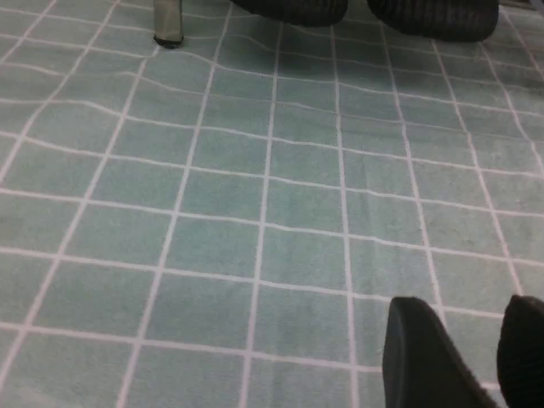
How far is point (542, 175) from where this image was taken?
36.0cm

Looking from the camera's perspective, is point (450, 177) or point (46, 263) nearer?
point (46, 263)

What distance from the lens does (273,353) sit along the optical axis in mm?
221

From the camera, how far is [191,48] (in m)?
0.352

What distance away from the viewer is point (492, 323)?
27.8 centimetres

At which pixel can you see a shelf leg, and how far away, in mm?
(169, 22), 349 mm

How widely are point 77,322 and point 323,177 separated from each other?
169 millimetres

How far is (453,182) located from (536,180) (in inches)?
2.25

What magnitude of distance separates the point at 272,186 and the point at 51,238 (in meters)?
0.122

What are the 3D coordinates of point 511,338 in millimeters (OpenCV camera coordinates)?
(51, 29, 109)

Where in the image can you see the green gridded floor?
(220, 193)

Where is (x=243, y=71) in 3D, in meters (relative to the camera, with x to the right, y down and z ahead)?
(-0.020, -0.093, 0.358)

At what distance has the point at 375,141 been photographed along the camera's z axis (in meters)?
0.362

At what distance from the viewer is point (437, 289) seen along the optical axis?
28.2cm

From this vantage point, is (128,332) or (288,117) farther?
(288,117)

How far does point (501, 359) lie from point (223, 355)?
0.125 m

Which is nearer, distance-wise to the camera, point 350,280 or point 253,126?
point 350,280

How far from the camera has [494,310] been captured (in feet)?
0.934

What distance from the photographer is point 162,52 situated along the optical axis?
33.8 centimetres
